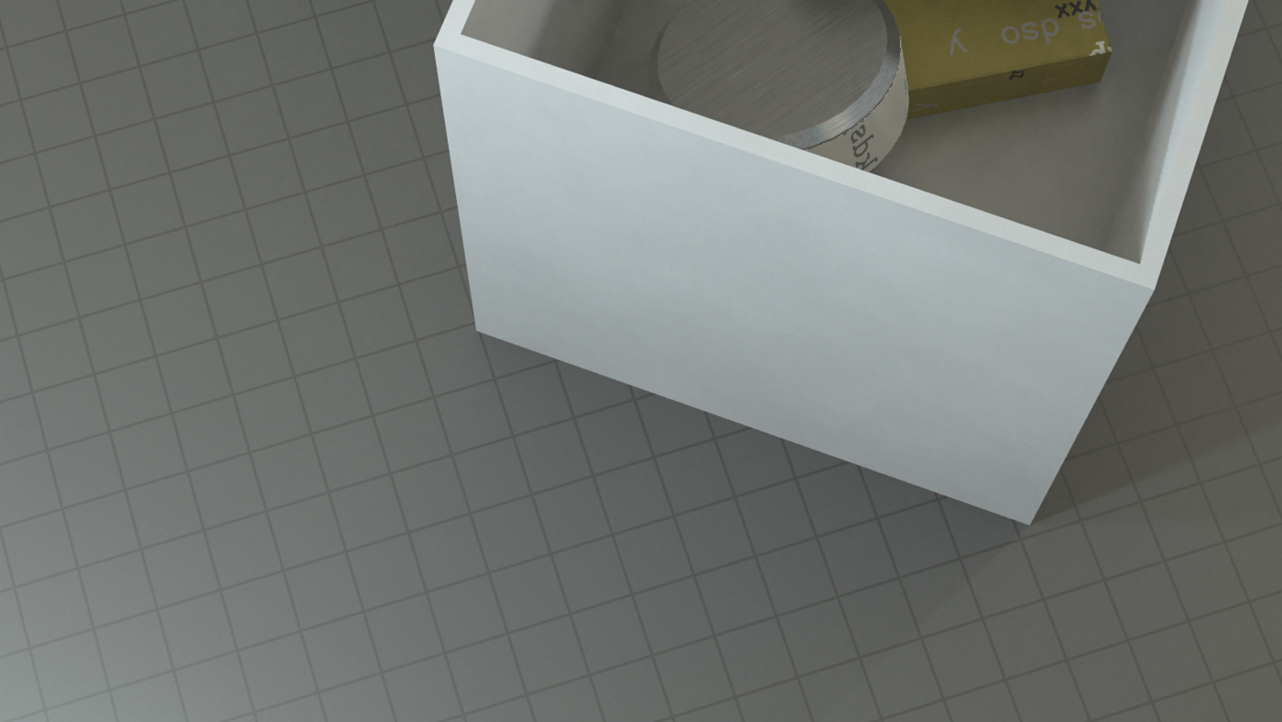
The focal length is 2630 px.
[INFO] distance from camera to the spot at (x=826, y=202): 703 mm
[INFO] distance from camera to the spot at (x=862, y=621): 875 mm
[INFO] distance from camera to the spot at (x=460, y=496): 888 mm
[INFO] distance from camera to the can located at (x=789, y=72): 866 mm
